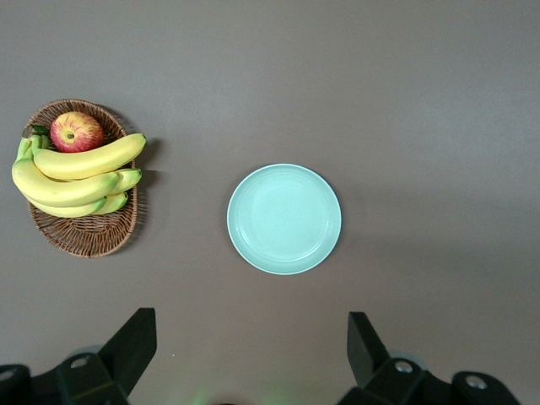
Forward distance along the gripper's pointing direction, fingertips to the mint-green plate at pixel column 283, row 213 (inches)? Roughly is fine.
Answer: 17
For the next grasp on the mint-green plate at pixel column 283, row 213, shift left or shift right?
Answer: right
